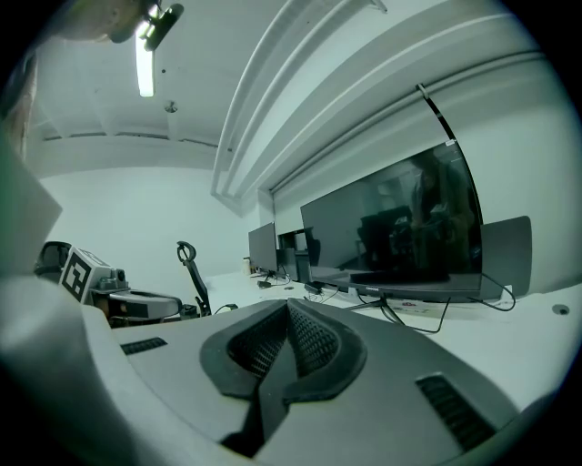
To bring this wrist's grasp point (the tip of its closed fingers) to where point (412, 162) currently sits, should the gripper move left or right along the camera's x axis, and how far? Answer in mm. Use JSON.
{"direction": "right", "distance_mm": 319}

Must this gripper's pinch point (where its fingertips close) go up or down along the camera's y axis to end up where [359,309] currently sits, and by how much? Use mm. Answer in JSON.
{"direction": "down", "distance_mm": 251}

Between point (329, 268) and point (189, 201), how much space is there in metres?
2.321

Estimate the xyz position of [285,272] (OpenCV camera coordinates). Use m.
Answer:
(-0.034, 0.335, 1.049)

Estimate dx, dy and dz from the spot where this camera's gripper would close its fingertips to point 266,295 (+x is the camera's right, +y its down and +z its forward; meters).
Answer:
(-0.133, 0.339, 0.665)

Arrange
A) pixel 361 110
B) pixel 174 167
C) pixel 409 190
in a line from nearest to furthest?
1. pixel 409 190
2. pixel 361 110
3. pixel 174 167

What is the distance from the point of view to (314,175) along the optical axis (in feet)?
3.880

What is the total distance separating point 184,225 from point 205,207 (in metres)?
0.434

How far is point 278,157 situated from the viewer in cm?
127.0

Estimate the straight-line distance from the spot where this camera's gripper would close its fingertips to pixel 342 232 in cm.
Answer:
42.4

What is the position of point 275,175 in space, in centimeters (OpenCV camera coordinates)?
(-16.6, -59.7, 143.8)

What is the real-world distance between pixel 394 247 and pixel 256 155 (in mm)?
1778

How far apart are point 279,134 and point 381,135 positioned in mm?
826

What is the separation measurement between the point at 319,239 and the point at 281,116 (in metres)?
1.256

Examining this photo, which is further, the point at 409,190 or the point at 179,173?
the point at 179,173

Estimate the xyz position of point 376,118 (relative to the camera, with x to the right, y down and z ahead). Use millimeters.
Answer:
(546, -707, 649)

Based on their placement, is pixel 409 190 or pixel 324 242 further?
pixel 324 242

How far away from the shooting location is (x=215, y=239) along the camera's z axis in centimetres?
204.2

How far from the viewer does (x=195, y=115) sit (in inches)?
68.38

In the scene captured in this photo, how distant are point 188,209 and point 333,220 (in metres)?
2.257

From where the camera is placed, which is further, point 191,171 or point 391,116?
point 191,171

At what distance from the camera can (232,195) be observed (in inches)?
91.50

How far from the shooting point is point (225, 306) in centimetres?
53.4

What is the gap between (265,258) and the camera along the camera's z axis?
113.2 cm

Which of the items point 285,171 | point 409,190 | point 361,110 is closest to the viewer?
point 409,190

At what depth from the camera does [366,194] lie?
1.280 ft

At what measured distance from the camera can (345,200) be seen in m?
0.458
